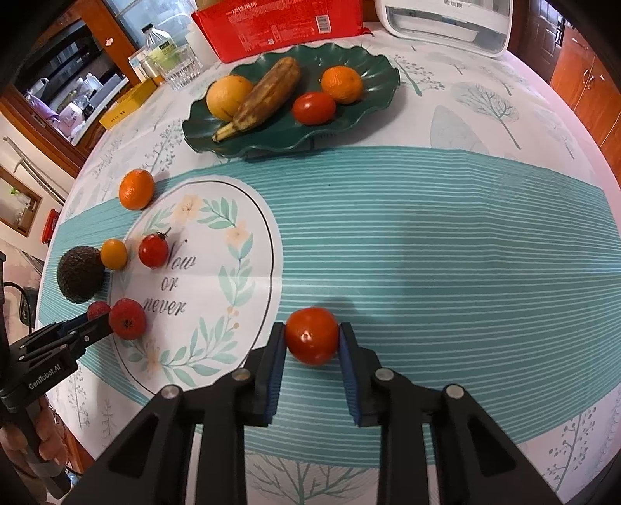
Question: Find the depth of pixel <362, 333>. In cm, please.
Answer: 13.0

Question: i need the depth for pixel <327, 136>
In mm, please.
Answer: 184

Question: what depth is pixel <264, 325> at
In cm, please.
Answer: 14.3

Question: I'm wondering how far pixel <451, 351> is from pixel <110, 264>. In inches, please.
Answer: 11.5

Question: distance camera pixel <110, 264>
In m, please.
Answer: 0.172

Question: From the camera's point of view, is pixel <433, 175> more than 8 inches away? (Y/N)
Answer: N

